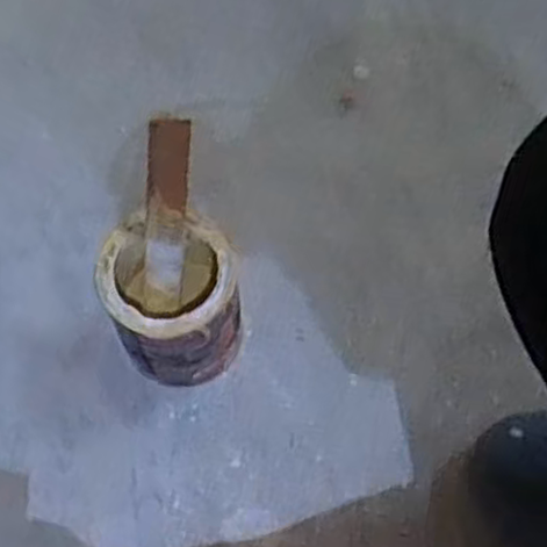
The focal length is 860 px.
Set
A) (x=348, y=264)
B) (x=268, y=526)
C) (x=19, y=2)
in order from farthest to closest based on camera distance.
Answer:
(x=19, y=2)
(x=348, y=264)
(x=268, y=526)

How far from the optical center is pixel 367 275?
0.777m

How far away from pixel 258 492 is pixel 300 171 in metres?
0.302

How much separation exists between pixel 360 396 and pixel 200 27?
40.5 cm

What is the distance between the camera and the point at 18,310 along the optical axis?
744 mm

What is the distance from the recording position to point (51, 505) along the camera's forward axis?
0.675 meters

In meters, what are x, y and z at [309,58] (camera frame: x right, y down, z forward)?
(0.034, -0.208, 0.844)

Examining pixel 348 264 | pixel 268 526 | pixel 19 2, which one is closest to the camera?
pixel 268 526

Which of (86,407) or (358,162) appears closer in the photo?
(86,407)

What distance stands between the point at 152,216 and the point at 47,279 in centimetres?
18.0

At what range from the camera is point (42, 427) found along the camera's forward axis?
2.310 feet

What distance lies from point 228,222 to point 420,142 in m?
0.219

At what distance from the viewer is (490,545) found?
25.45 inches

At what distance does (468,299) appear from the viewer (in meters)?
0.764

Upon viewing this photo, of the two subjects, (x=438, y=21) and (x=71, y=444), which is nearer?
(x=71, y=444)

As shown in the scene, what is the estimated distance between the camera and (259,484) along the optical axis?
2.257 ft

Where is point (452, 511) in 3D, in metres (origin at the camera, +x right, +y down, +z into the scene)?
(0.132, 0.178, 0.659)

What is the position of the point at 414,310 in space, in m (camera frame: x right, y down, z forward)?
(0.120, 0.032, 0.762)

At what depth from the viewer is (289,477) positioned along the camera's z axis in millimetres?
691

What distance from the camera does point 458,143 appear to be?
87.8 cm

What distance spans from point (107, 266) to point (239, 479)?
0.205m

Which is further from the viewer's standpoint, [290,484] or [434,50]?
[434,50]

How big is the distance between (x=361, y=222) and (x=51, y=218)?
288 mm
